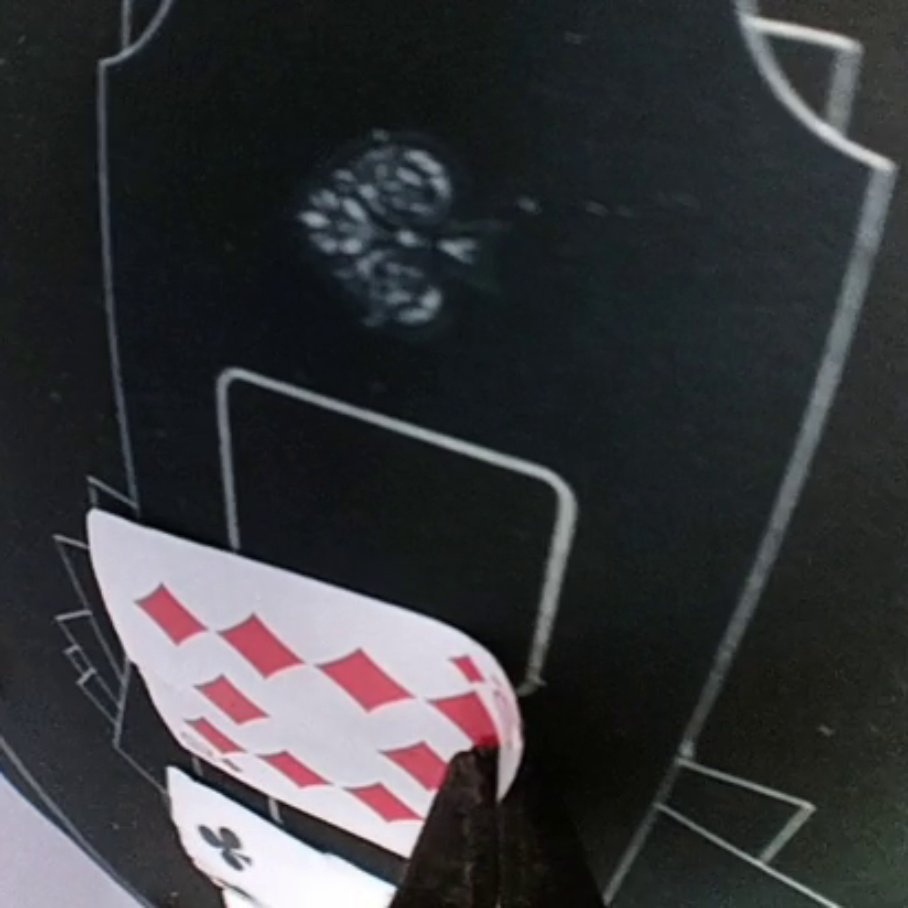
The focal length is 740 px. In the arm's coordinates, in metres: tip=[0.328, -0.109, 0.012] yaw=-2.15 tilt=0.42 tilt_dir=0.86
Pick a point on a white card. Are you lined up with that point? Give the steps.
White card: pixel (331, 697)
Spot straight below the gripper: (503, 771)
Error right in the picture ≈ -0.027 m
Error up in the picture ≈ 0.005 m
Picture right, in the arm's axes = (cos(yaw), sin(yaw)) = (cos(-2.15), sin(-2.15)) = (-0.547, -0.837)
Picture up, in the arm's axes = (-sin(yaw), cos(yaw)) = (0.837, -0.547)
Move = error right × picture right + error up × picture up = -0.027 × (-0.547, -0.837) + 0.005 × (0.837, -0.547) = (0.019, 0.020) m
Target = tip + move = (0.328, -0.109) + (0.019, 0.020) = (0.347, -0.089) m
Length of the move = √(0.019² + 0.020²) = 0.028 m
Lined up (within 0.02 m)? 0.028 ≥ 0.02, so no
